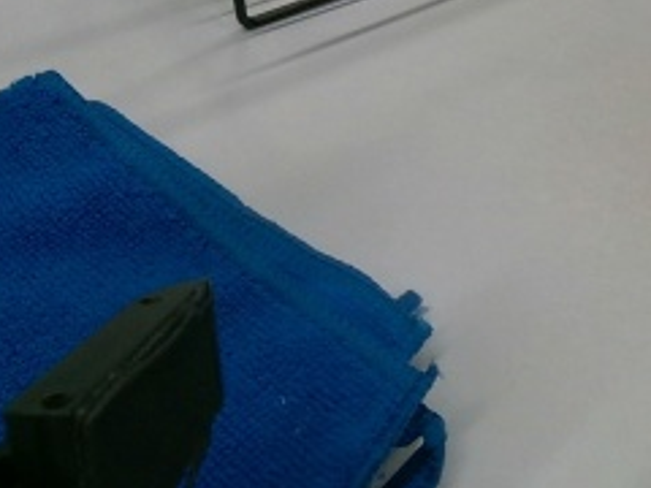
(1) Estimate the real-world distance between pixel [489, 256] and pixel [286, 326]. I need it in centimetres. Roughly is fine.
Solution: Approximately 7 centimetres.
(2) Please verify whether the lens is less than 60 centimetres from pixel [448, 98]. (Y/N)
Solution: Y.
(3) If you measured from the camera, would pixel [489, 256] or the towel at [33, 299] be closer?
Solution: That's the towel at [33, 299].
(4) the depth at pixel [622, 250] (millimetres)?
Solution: Roughly 182 millimetres from the viewpoint.
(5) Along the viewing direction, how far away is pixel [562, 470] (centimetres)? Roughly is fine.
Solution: Close to 14 centimetres.
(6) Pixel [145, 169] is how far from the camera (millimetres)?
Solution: It's roughly 174 millimetres from the lens.
